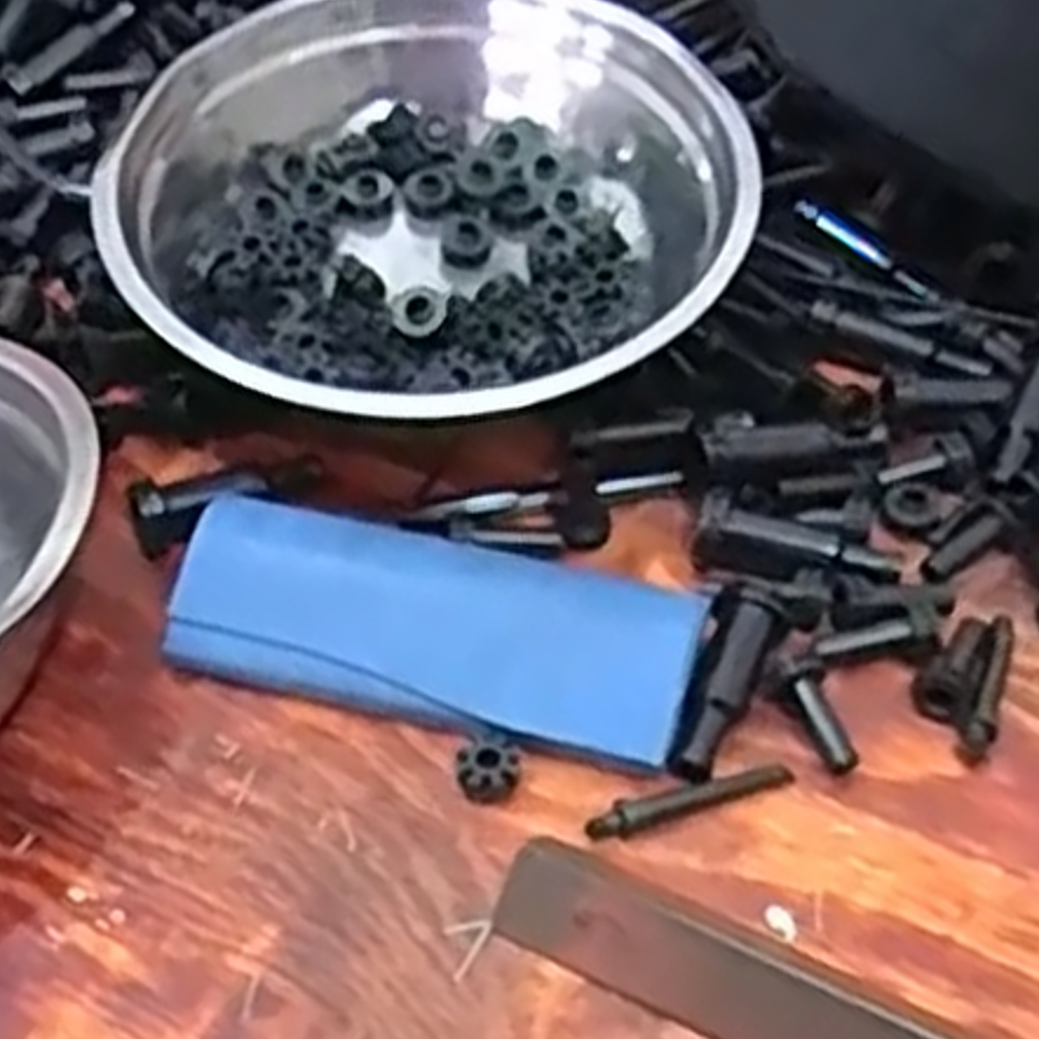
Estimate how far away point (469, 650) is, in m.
0.529
